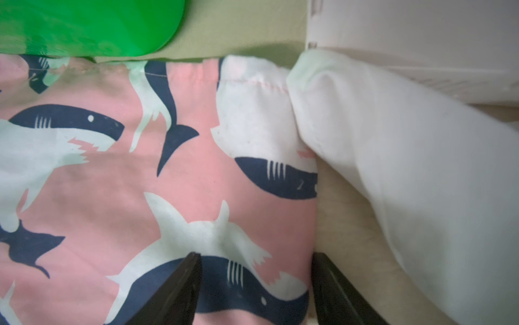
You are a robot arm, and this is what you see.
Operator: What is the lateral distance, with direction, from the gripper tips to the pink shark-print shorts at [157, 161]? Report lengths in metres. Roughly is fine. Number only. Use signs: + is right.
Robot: -0.07
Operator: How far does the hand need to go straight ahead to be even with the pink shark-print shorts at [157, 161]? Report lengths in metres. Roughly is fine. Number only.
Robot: 0.04
